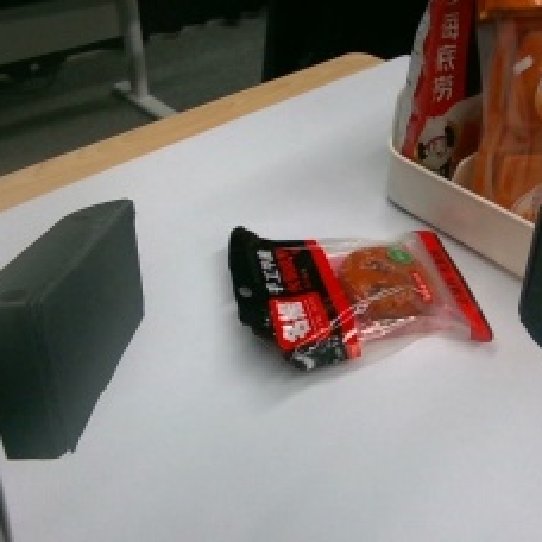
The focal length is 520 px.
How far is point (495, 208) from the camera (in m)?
0.34
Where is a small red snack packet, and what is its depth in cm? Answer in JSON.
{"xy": [338, 293], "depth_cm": 31.7}
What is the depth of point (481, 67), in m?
0.36
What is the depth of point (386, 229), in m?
0.40
